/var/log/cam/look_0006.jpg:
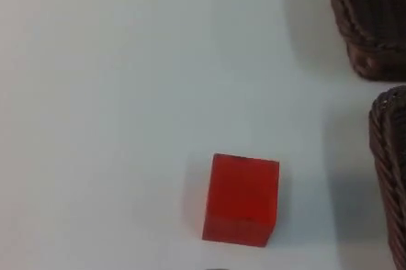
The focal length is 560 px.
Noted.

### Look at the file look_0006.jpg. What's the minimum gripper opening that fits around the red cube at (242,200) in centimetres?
4.9

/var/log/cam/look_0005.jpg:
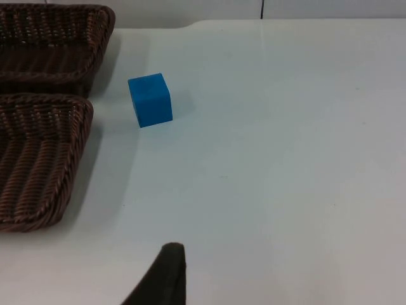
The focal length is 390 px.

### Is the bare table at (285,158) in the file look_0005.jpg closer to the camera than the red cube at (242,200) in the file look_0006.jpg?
no

